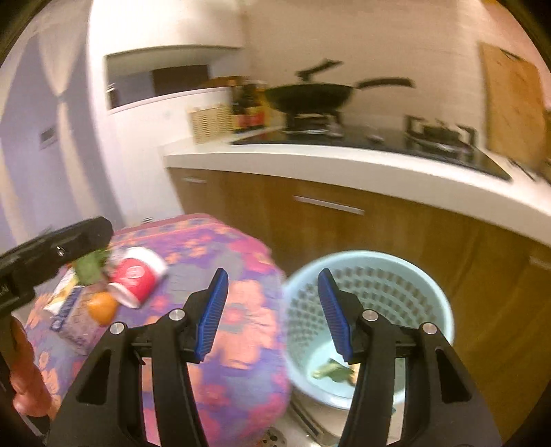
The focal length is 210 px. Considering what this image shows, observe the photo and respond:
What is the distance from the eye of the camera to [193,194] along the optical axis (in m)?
0.742

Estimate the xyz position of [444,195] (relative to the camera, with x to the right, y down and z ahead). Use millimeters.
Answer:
(246, -40, 233)

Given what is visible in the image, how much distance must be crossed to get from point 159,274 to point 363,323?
27.9 centimetres

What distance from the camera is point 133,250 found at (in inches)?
10.31

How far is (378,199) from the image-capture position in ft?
1.074

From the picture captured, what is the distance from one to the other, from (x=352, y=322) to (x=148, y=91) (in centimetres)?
135.4

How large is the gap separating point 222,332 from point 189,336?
0.153 metres

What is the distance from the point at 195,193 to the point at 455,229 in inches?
29.98

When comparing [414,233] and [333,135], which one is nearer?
[414,233]

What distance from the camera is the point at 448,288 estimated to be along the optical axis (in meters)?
0.296

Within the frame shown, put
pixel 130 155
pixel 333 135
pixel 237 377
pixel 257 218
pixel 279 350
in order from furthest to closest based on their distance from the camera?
1. pixel 130 155
2. pixel 257 218
3. pixel 333 135
4. pixel 279 350
5. pixel 237 377

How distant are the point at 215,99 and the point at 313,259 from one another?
0.850 meters

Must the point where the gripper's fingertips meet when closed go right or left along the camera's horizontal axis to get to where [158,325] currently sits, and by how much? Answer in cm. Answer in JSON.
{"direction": "left", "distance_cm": 4.5}

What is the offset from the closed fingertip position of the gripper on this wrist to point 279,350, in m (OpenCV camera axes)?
(0.004, 0.104, 0.076)

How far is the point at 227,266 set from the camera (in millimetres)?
289

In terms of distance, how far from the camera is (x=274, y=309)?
23.9 cm

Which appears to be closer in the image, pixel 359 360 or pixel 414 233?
pixel 359 360

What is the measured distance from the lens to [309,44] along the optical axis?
2.270 ft

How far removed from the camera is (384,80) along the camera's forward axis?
0.421 meters

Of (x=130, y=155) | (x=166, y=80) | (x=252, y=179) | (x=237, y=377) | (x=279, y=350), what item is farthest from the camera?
(x=166, y=80)

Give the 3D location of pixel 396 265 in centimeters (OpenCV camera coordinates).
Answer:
(21.3, 7.4, 32.0)

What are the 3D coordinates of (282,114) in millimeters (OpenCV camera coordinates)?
(39, -550, 969)

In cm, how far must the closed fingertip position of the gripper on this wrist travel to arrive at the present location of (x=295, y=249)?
40.5

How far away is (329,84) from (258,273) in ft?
1.668

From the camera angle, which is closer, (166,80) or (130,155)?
(130,155)

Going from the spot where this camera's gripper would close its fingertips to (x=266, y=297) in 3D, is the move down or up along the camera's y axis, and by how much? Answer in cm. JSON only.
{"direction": "down", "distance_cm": 5.4}

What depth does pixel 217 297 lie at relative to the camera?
0.317ft
